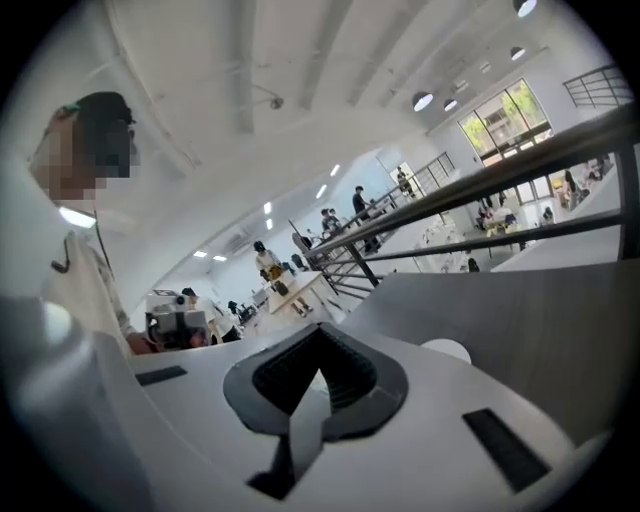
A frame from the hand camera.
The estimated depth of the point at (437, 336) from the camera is 29.1 centimeters.
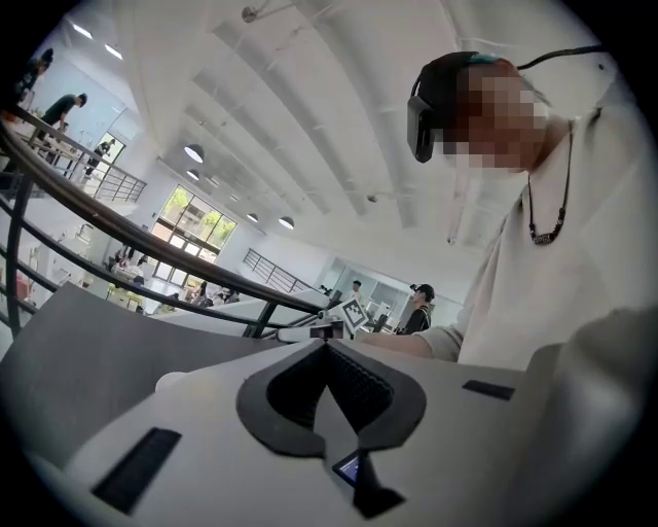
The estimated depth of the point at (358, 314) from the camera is 34.9 centimeters.
